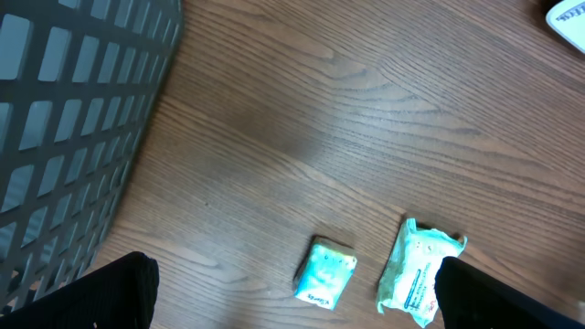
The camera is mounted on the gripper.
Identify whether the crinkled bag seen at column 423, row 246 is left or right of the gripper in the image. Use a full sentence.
To grasp the crinkled bag seen at column 423, row 246, the jaws have to slide right.
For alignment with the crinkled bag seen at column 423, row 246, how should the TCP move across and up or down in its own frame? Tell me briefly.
The gripper should go 147 millimetres right and 158 millimetres down.
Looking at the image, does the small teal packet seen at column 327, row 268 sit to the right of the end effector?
Yes.
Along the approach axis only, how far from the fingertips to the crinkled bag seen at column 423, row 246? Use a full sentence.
Along the tool axis, the crinkled bag seen at column 423, row 246 sits beyond the tool tip by 190 millimetres.
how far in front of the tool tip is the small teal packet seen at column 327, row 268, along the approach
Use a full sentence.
The approach-axis offset between the TCP and the small teal packet seen at column 327, row 268 is 181 millimetres.
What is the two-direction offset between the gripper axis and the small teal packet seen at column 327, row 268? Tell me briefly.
The gripper should go 39 millimetres right and 181 millimetres down.
